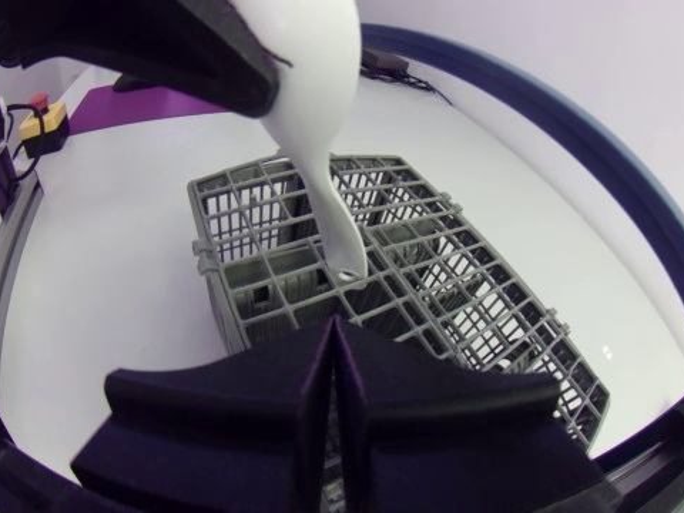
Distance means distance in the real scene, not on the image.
Query: From the point at (x=103, y=304), how far is the point at (x=535, y=225)? A rough figure will do.
Result: The point at (x=103, y=304) and the point at (x=535, y=225) sit about 56 centimeters from each other.
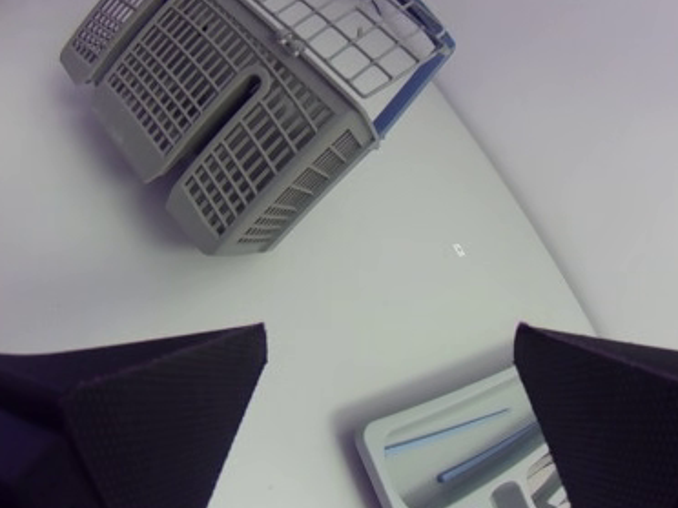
Query: From the point at (x=616, y=261), how far is the point at (x=186, y=60)? A rough figure will do.
Result: The point at (x=616, y=261) and the point at (x=186, y=60) sit about 68 centimeters from each other.
